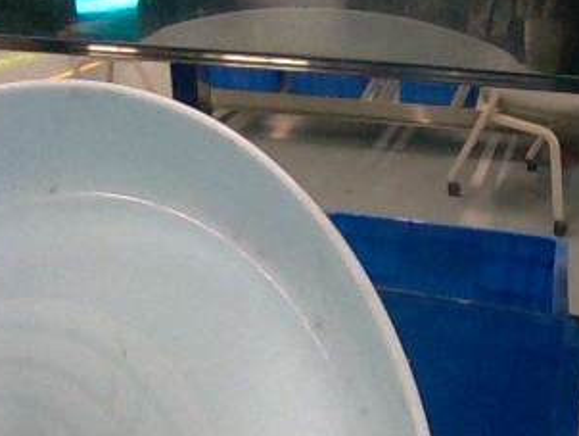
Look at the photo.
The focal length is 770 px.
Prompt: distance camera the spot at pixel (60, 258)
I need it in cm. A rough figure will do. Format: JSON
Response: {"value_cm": 14}

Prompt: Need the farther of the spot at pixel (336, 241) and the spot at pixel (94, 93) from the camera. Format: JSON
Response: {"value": "spot at pixel (94, 93)"}

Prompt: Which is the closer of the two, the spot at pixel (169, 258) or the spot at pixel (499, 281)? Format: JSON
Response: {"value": "spot at pixel (169, 258)"}

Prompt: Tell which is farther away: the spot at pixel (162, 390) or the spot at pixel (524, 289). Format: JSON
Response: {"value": "spot at pixel (524, 289)"}

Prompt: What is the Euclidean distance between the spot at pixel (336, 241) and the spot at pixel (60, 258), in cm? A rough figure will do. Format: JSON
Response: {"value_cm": 7}

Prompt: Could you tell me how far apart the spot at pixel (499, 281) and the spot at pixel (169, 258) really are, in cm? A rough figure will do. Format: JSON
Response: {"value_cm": 92}

